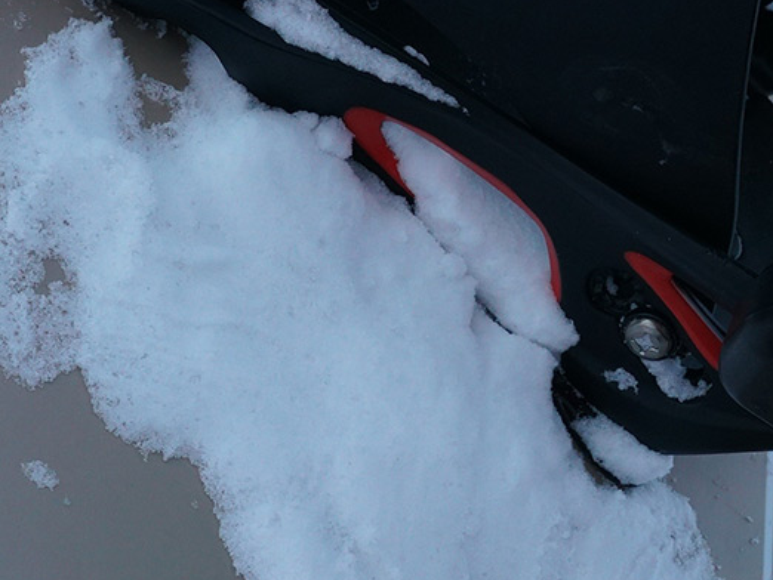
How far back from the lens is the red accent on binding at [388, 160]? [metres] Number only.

0.876

